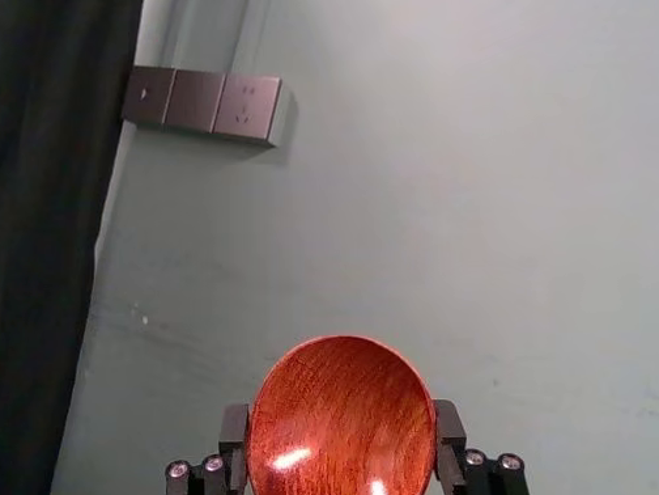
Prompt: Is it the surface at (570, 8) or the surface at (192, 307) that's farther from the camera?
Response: surface at (192, 307)

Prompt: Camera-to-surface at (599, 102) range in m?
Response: 0.592

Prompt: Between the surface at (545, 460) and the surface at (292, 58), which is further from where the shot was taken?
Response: surface at (292, 58)

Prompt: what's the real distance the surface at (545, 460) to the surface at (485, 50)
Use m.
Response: 0.483

